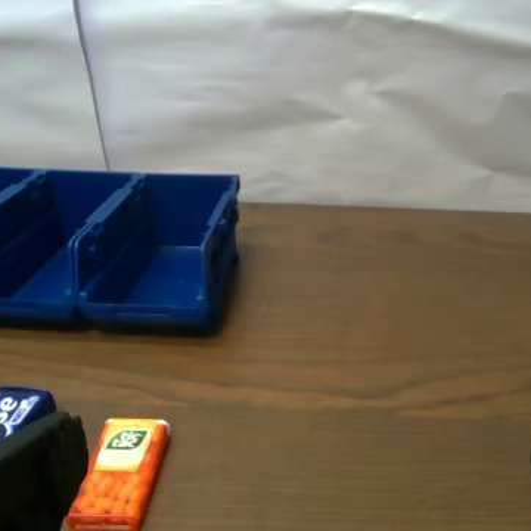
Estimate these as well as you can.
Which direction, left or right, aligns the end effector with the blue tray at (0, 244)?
left
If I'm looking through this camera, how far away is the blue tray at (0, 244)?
~405 millimeters
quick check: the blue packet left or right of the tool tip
left
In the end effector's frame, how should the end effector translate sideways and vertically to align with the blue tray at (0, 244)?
left: 271 millimeters, down: 99 millimeters
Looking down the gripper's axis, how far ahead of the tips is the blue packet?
~136 millimeters
